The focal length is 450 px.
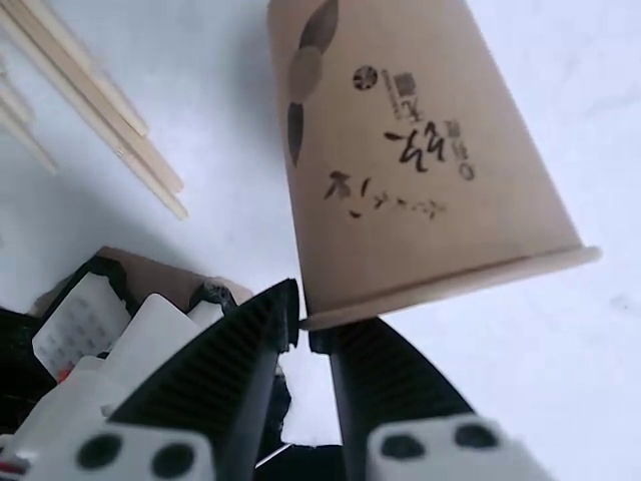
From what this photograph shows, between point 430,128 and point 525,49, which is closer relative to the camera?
point 430,128

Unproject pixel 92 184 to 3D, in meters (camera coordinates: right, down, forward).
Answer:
(-0.101, -0.024, 0.193)

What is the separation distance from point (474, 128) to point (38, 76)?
16.4cm

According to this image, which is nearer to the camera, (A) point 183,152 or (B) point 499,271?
(B) point 499,271

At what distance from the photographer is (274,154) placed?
0.586ft

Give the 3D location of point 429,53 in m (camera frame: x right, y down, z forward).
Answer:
(0.023, -0.043, 0.104)

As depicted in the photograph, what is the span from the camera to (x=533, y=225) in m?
0.090

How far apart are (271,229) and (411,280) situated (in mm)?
114

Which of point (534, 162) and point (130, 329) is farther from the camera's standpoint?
point (130, 329)

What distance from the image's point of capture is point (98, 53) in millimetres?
166

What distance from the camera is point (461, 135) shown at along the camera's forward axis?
96 millimetres

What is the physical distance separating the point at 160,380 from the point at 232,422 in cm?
1.9

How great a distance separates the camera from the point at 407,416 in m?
0.084

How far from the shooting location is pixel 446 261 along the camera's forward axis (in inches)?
3.49

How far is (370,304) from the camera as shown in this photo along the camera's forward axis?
0.309 feet

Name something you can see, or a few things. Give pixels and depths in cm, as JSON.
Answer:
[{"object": "chopsticks", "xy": [91, 111], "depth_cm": 17.6}, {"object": "printed paper cup", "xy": [411, 161], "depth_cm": 9.6}]

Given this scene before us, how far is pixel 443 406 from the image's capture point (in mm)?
86

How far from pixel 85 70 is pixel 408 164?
0.451 ft
